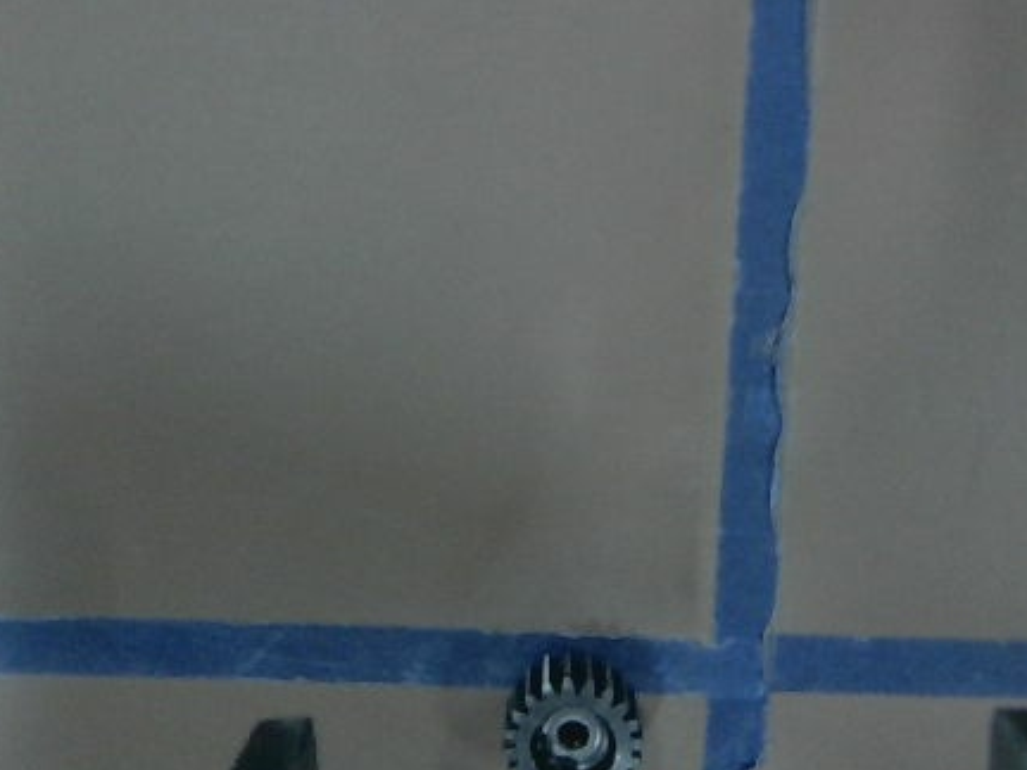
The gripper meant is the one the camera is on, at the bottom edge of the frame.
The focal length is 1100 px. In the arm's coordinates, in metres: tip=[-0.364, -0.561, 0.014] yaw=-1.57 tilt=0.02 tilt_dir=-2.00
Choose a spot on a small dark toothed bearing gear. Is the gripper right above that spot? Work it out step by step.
Small dark toothed bearing gear: at (571, 740)
Spot straight below the gripper: (637, 690)
Error right in the picture ≈ -0.010 m
Error up in the picture ≈ -0.007 m
Picture right, in the arm's axes = (cos(yaw), sin(yaw)) = (cos(-1.57), sin(-1.57)) = (0.001, -1.000)
Picture up, in the arm's axes = (-sin(yaw), cos(yaw)) = (1.000, 0.001)
Move = error right × picture right + error up × picture up = -0.010 × (0.001, -1.000) + (-0.007) × (1.000, 0.001) = (-0.007, 0.010) m
New position = tip + move = (-0.364, -0.561) + (-0.007, 0.010) = (-0.371, -0.551) m
Length of the move = √((-0.007)² + 0.010²) = 0.012 m
Lined up (within 0.02 m)? 0.012 < 0.02, so yes
